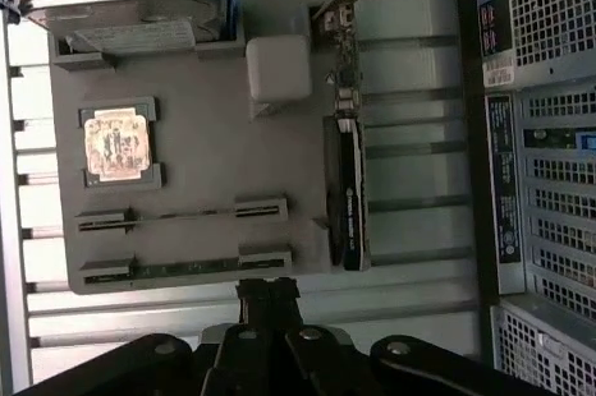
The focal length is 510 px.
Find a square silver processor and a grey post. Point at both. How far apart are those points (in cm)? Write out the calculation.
Square silver processor: pixel (119, 143), depth: about 34.9 cm
Grey post: pixel (279, 67), depth: about 22.8 cm
Difference across the image: about 10.7 cm
Depth difference = 34.9 - 22.8 = 12.1 cm
Straight-line distance = sqrt(difference across the image^2 + depth difference^2) = sqrt(10.7^2 + 12.1^2) = 16.2 cm
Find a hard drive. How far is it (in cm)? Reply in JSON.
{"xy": [129, 1], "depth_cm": 22.6}
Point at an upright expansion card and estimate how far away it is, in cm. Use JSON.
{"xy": [348, 188], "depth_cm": 29.0}
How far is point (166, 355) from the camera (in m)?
0.10
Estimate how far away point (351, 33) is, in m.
0.29
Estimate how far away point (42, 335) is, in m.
0.37
